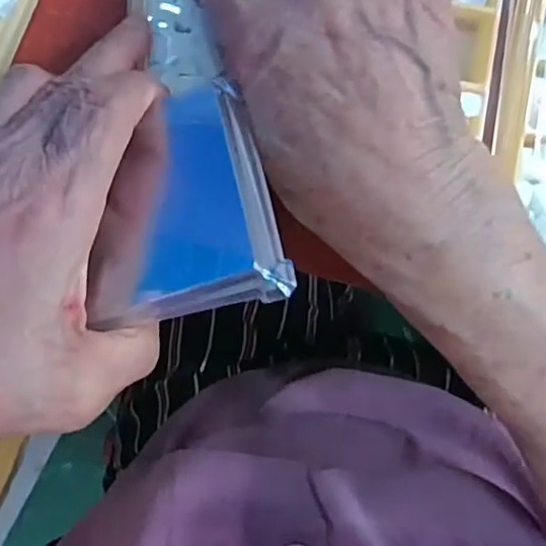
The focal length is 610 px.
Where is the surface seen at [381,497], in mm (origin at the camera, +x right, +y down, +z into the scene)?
(47, 98, 291)

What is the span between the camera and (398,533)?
272 mm

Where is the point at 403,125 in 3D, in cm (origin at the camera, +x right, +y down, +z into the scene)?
(4.0, -4.7, 19.0)

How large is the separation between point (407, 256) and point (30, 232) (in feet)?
0.38

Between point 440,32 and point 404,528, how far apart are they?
199 mm

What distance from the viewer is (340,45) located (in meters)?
0.19

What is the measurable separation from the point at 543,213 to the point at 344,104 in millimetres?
137

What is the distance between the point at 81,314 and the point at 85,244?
2.1 centimetres

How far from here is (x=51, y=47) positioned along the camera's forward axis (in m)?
0.23

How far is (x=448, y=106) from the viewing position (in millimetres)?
196

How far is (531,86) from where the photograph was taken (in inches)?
10.81

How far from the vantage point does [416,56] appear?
0.631 ft

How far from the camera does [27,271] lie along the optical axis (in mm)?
162

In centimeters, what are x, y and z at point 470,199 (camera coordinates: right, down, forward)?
(6.1, -2.4, 19.7)

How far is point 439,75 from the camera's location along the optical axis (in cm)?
19.6

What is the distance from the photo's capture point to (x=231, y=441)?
0.37 meters

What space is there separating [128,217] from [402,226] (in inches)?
3.51
